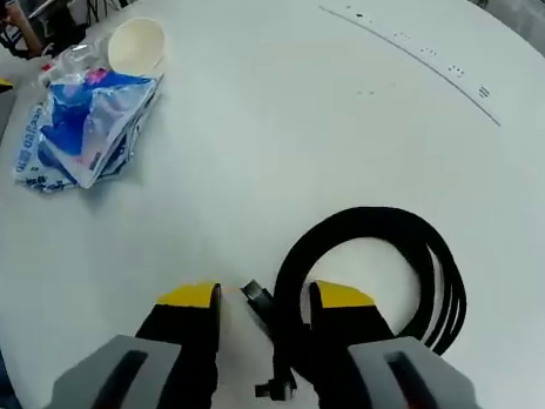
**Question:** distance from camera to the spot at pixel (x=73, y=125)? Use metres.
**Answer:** 0.161m

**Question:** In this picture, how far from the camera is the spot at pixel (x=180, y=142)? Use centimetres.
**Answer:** 17.7cm

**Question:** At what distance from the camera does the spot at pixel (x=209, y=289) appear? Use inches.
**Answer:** 4.2in

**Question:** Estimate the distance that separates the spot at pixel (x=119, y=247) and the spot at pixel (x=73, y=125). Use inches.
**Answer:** 4.9in

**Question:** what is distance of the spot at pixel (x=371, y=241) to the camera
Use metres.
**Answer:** 0.137m

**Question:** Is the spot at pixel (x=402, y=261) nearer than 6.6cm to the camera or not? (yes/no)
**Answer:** no

